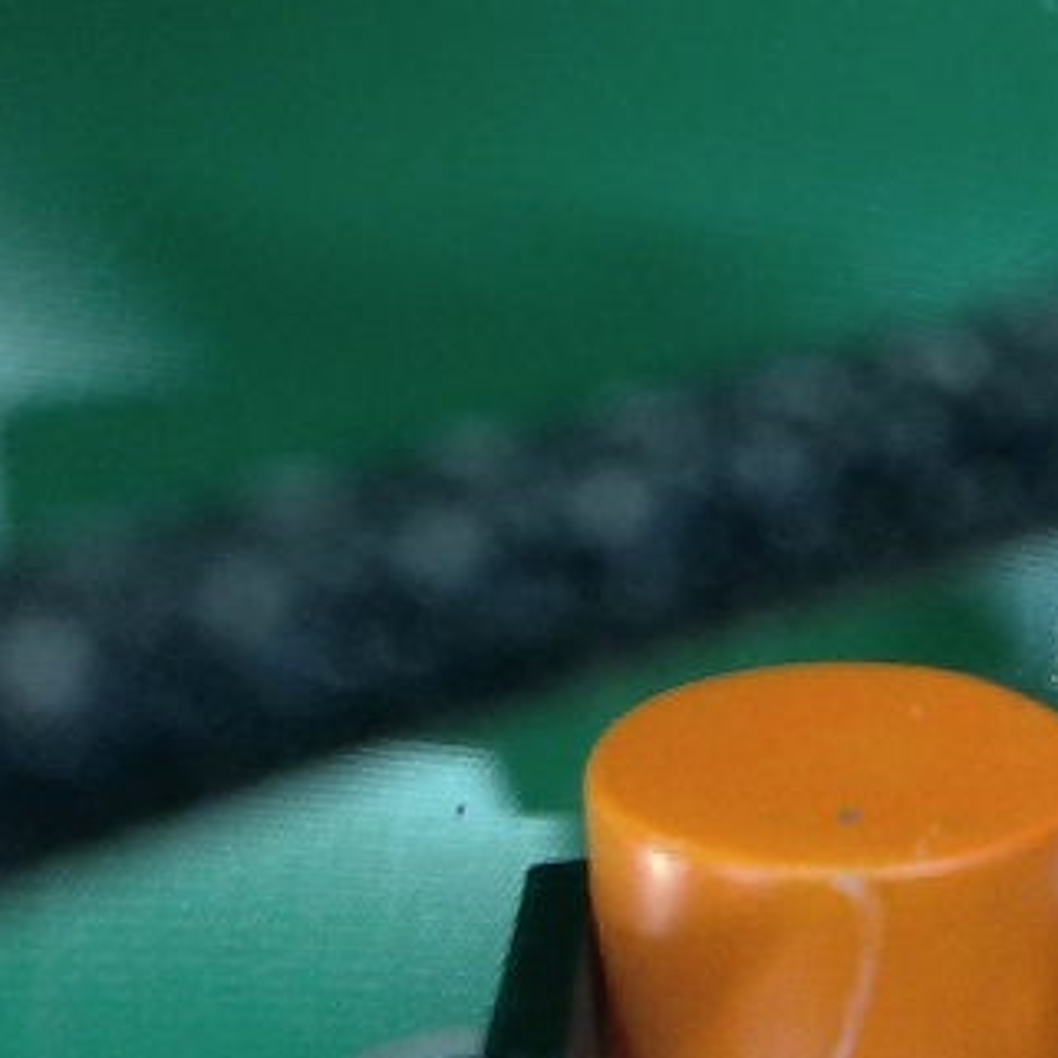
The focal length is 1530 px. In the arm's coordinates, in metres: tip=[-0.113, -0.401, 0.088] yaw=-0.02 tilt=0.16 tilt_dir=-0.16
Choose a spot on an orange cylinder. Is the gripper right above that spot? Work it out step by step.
Orange cylinder: pixel (848, 855)
Where the gripper would land: (833, 949)
Gap right in the image ≈ -0.007 m
Gap up in the image ≈ 0.027 m
Image right, in the arm's axes = (cos(yaw), sin(yaw)) = (cos(-0.02), sin(-0.02)) = (1.000, -0.020)
Image up, in the arm's axes = (-sin(yaw), cos(yaw)) = (0.020, 1.000)
Move = gap right × image right + gap up × image up = -0.007 × (1.000, -0.020) + 0.027 × (0.020, 1.000) = (-0.006, 0.027) m
Goal = tip + move = (-0.113, -0.401) + (-0.006, 0.027) = (-0.119, -0.374) m
Length of the move = √((-0.006)² + 0.027²) = 0.028 m
Lined up (within 0.02 m)? 0.028 ≥ 0.02, so no
